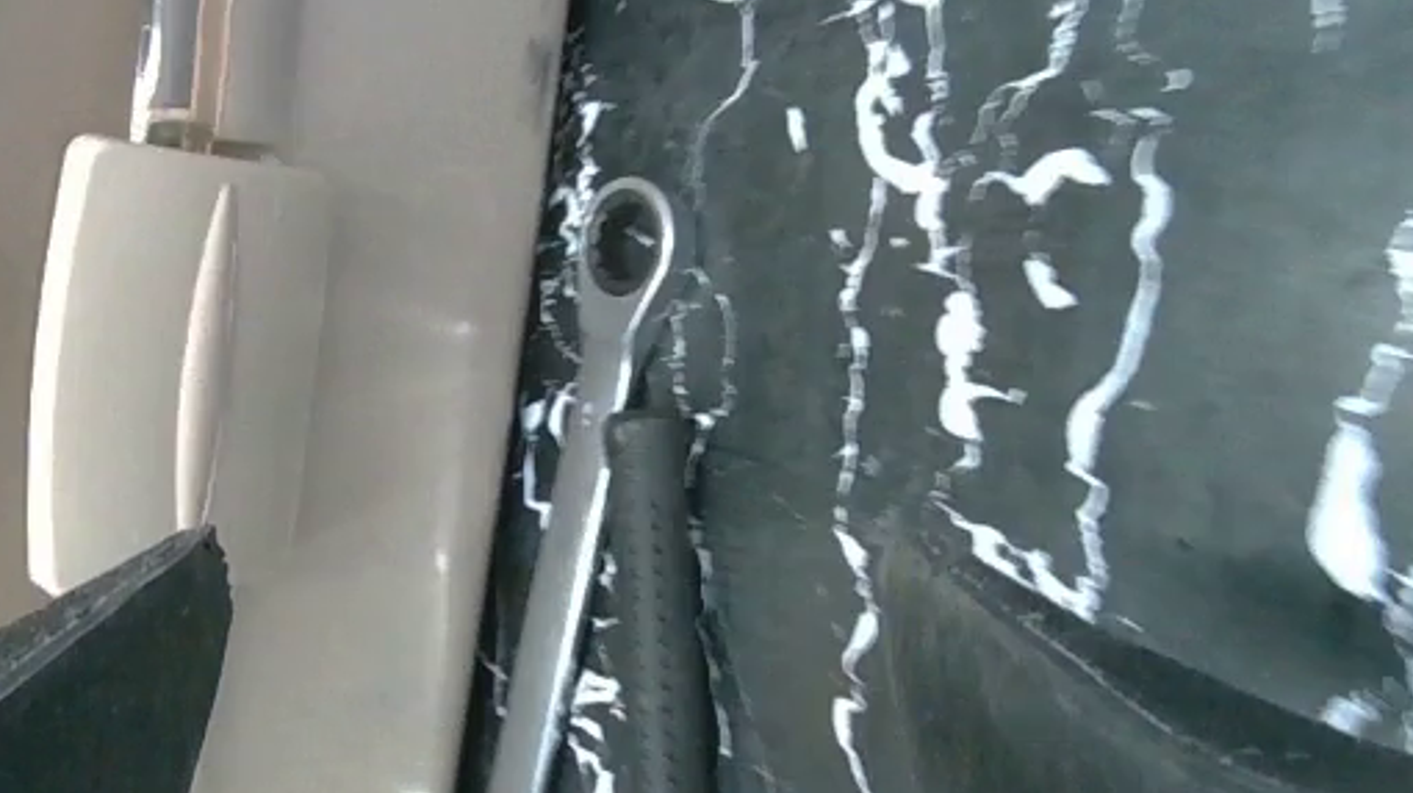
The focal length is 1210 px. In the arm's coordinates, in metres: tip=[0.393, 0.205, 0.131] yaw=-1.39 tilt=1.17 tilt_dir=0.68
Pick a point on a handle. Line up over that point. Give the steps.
Handle: pixel (655, 583)
Where the gripper would land: (1015, 524)
Error right in the image ≈ -0.083 m
Error up in the image ≈ -0.015 m
Image right, in the arm's axes = (cos(yaw), sin(yaw)) = (cos(-1.39), sin(-1.39)) = (0.180, -0.984)
Image up, in the arm's axes = (-sin(yaw), cos(yaw)) = (0.984, 0.180)
Move = error right · image right + error up · image up = -0.083 · (0.180, -0.984) + (-0.015) · (0.984, 0.180) = (-0.030, 0.079) m
Target = tip + move = (0.393, 0.205) + (-0.030, 0.079) = (0.363, 0.284) m
Length of the move = √((-0.030)² + 0.079²) = 0.085 m
Lined up to begin with (within 0.02 m)? 0.085 ≥ 0.02, so no
